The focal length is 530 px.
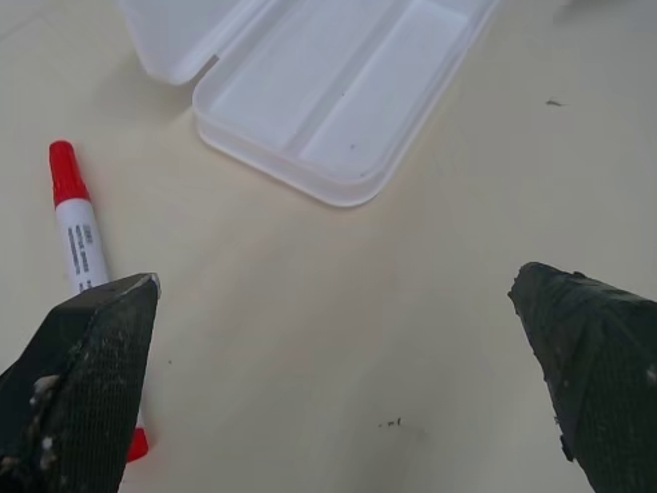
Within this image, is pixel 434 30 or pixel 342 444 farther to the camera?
pixel 434 30

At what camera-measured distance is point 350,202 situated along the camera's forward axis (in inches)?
8.49

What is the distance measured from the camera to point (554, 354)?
0.091 metres

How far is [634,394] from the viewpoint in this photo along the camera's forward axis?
0.071 metres

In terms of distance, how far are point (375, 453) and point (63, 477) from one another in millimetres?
132

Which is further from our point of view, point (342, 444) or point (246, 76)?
point (246, 76)

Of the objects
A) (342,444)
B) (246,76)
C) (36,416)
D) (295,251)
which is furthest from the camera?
(246,76)

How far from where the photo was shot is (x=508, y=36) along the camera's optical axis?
26.4 cm

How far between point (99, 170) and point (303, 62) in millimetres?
106

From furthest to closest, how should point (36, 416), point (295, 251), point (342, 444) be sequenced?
point (295, 251), point (342, 444), point (36, 416)

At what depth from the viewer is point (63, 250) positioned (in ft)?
0.671

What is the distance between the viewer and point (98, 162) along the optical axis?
0.732 ft

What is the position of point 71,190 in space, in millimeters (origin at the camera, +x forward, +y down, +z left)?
(203, -22, 101)

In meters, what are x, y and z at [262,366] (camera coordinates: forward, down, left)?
(0.188, 0.043, 0.024)

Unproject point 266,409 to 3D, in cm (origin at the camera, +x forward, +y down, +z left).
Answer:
(18.2, 5.6, 2.2)

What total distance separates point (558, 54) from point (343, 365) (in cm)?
18.5

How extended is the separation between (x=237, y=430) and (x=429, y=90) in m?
0.163

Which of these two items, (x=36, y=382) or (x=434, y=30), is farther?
(x=434, y=30)

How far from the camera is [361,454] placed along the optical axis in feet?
0.582

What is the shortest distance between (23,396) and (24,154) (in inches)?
7.85

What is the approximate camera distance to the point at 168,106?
23.7cm

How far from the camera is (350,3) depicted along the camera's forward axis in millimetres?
270

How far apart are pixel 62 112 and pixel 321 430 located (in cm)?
18.0
